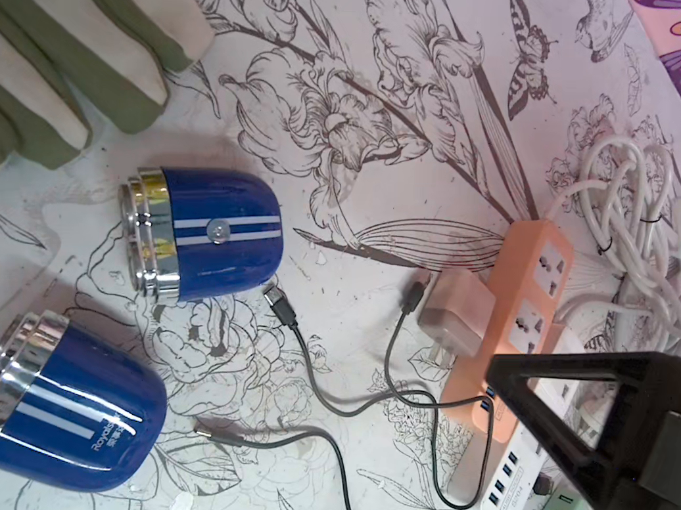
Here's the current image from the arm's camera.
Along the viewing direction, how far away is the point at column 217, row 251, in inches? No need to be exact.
8 in or so.
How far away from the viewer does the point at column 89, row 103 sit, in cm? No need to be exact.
The camera is 21 cm from the point at column 89, row 103.
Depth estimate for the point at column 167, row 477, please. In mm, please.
Roughly 217 mm from the viewpoint.
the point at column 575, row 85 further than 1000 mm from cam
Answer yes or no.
no
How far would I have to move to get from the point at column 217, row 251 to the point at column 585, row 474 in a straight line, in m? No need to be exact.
Estimated: 0.18 m.
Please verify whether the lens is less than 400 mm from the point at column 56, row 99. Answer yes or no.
yes
